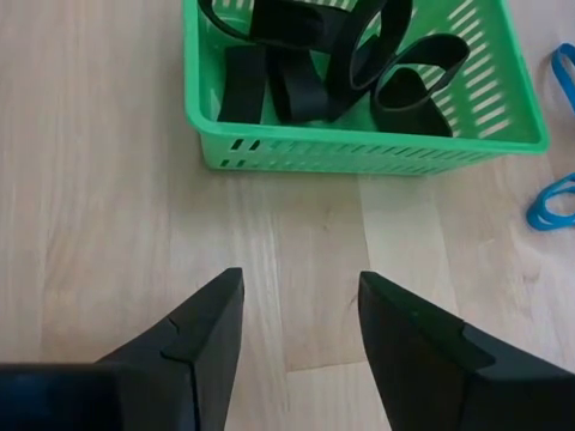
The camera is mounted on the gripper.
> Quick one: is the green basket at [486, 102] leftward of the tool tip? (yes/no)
No
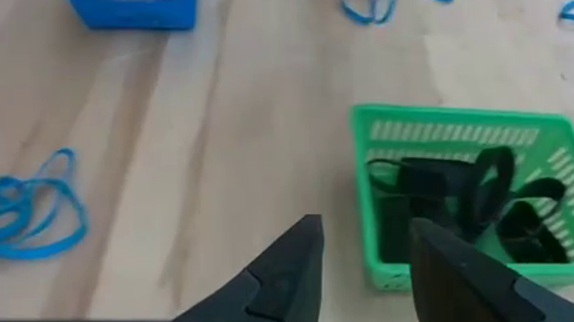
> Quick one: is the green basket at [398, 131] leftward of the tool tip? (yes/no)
No
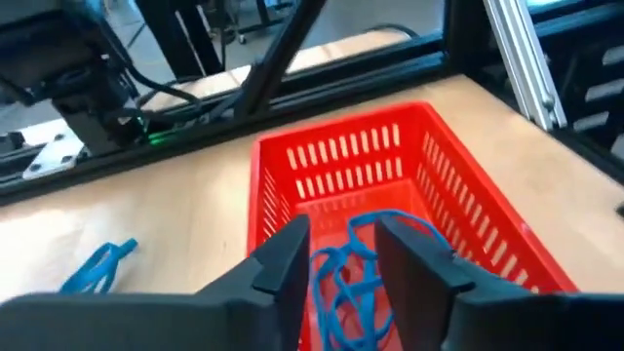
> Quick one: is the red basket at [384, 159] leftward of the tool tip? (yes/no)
No
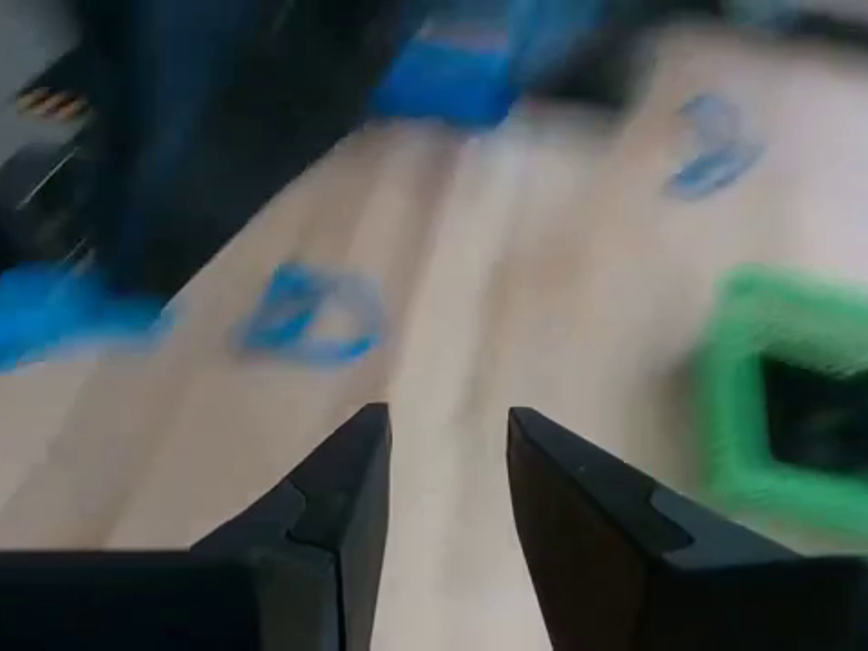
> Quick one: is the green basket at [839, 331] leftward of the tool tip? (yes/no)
No
